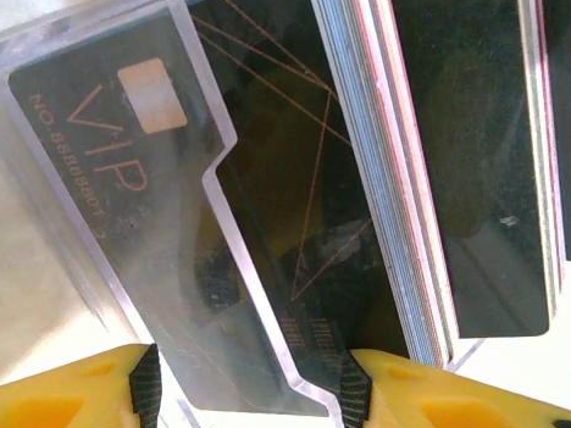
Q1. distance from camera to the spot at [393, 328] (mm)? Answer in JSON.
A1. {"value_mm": 86}

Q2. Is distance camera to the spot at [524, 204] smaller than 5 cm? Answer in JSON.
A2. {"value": false}

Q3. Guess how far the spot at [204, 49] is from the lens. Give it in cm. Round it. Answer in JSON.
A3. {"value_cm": 7}

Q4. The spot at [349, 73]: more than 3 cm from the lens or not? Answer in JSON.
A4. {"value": true}

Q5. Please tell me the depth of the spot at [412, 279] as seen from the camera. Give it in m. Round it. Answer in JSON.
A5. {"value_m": 0.08}

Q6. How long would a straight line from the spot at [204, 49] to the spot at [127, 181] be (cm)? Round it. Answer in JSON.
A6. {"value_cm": 3}

